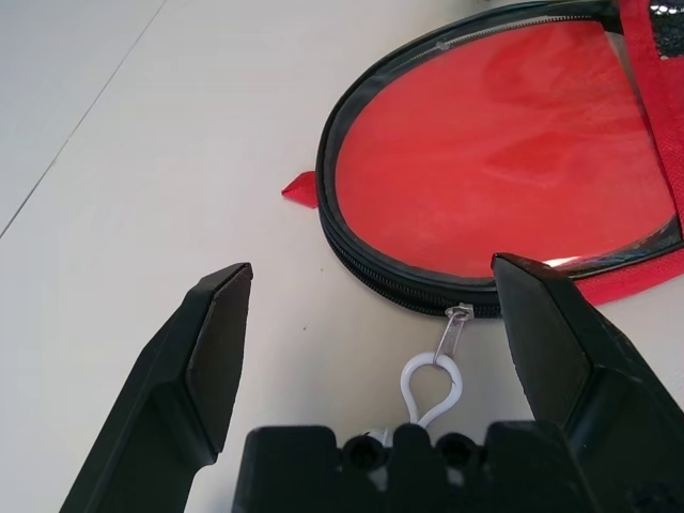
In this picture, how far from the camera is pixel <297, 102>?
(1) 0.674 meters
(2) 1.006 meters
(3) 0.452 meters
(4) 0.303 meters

(4) 0.303 meters

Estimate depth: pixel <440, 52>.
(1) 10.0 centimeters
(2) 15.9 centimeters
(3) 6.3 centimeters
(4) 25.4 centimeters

(4) 25.4 centimeters

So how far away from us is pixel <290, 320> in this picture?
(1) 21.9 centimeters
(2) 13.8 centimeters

(1) 21.9 centimeters

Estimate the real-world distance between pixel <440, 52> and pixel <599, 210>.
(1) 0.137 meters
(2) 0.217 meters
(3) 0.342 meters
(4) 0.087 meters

(1) 0.137 meters

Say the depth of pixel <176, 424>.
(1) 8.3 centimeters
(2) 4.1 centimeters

(1) 8.3 centimeters

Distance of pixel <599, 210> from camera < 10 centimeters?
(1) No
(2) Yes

(1) No

